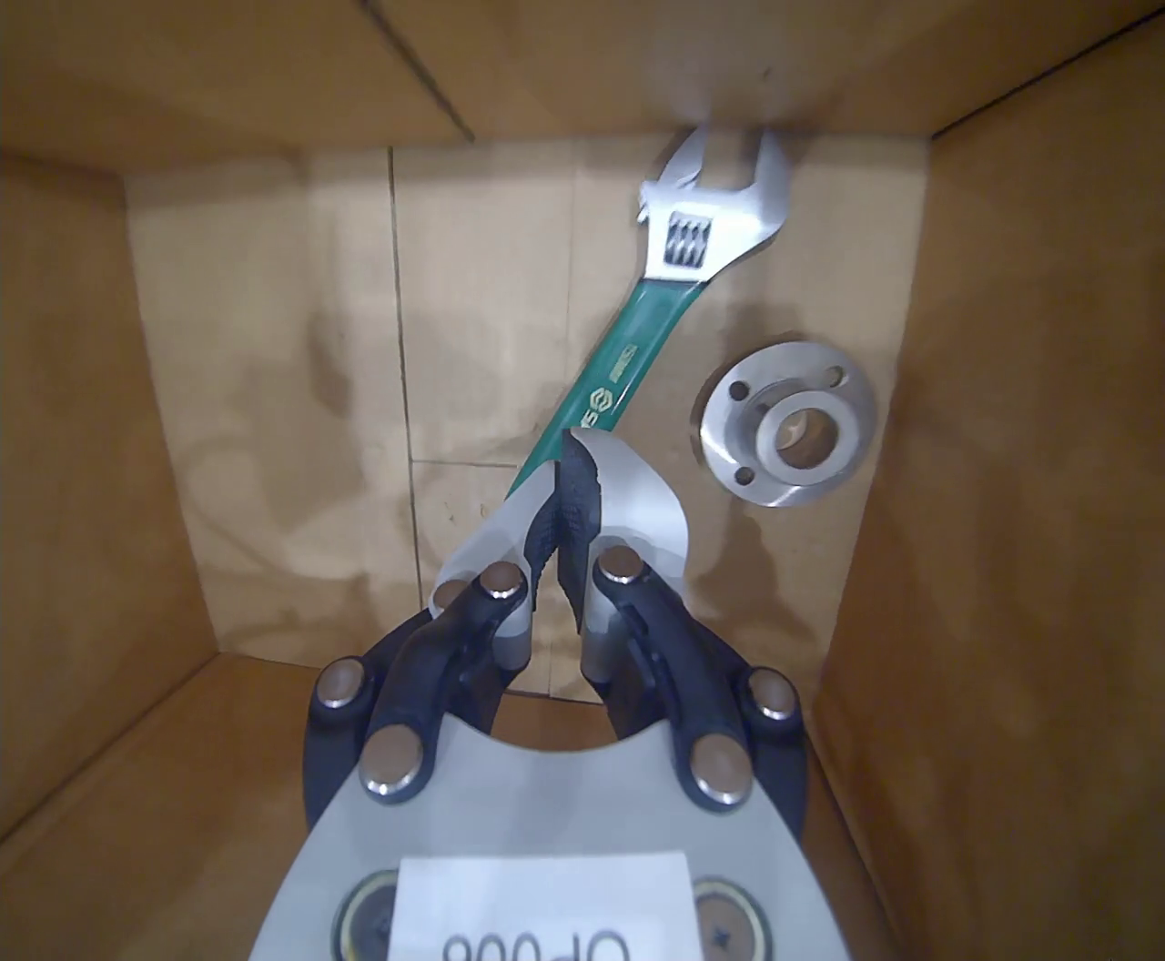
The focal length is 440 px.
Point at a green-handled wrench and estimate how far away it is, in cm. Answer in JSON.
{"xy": [697, 228], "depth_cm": 12.7}
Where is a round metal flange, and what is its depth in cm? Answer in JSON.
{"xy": [762, 409], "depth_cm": 13.5}
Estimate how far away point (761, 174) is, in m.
0.124
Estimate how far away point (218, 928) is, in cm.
11.9
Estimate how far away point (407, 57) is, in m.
0.096
